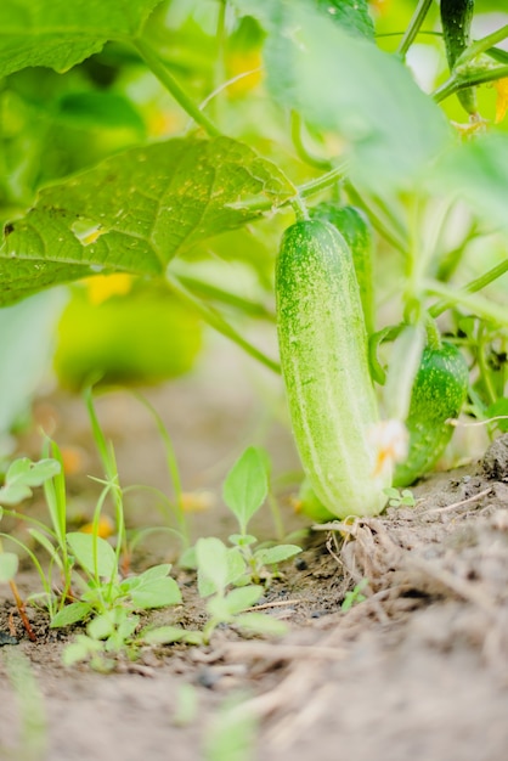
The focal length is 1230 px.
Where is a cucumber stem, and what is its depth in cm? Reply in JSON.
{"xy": [219, 322], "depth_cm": 60.1}
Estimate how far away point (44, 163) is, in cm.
80.2
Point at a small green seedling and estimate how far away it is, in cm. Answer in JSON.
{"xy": [220, 598], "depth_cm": 42.3}
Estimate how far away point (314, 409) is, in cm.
49.7
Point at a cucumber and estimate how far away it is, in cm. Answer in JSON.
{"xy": [327, 368], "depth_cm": 49.5}
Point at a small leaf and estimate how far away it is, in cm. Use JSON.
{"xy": [247, 485], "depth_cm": 50.3}
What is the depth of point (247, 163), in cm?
48.6
